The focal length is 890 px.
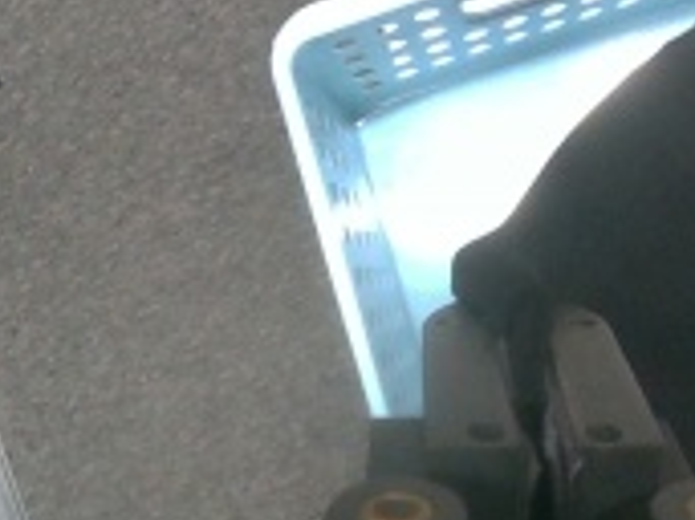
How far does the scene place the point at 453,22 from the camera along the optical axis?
310mm

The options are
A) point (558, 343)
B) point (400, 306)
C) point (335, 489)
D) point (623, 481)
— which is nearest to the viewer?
point (623, 481)

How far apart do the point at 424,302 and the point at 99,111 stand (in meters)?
0.829

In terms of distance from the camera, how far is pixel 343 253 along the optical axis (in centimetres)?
28.5

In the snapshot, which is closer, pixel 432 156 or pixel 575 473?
pixel 575 473

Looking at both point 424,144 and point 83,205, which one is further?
point 83,205

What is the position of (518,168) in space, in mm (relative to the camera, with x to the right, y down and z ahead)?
(70, -37, 356)

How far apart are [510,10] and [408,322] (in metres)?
0.125

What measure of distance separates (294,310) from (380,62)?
28.92 inches

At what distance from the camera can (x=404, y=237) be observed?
0.361 m

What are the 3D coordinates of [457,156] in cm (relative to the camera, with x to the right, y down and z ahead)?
(4.5, -4.2, 36.0)

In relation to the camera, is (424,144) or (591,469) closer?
(591,469)

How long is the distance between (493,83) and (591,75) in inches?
1.54

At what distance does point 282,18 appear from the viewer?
1.072m

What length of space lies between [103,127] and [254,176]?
7.59 inches

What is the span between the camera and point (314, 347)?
3.399 ft

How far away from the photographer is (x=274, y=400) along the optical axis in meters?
1.040

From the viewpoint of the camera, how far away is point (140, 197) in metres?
1.081

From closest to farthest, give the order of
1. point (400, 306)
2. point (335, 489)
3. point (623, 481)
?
point (623, 481) < point (400, 306) < point (335, 489)

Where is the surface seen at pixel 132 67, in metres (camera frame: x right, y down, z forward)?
(-0.253, -0.228, 1.094)

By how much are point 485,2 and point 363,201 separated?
0.084m

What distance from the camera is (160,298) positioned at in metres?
1.068

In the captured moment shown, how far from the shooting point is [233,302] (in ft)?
3.459
